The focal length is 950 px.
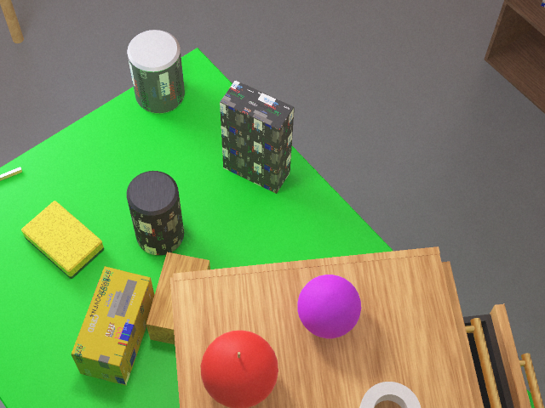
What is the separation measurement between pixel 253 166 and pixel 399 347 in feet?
1.477

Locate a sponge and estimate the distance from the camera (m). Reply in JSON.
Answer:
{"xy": [63, 239], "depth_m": 1.274}

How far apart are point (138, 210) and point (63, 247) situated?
5.70 inches

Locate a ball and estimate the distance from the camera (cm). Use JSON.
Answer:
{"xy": [329, 306], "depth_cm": 89.1}

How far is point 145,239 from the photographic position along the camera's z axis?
4.112 feet

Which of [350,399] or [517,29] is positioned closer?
[350,399]

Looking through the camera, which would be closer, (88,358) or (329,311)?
(329,311)

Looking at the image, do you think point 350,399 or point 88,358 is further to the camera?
point 88,358

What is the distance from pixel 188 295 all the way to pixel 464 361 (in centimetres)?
28.3

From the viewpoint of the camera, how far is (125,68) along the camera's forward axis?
2.382m

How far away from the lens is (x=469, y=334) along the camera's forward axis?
46.06 inches

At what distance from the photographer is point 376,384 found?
896 mm

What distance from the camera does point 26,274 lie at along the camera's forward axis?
127.5 cm

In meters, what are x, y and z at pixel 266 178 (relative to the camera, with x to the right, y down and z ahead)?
(-0.009, -0.036, 1.321)

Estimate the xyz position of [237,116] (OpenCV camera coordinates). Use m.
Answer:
(-0.046, -0.113, 1.227)

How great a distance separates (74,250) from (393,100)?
1261 millimetres

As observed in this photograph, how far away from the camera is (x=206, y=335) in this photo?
937mm

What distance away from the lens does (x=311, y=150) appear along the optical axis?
227.3 cm

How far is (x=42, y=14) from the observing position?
8.075 ft
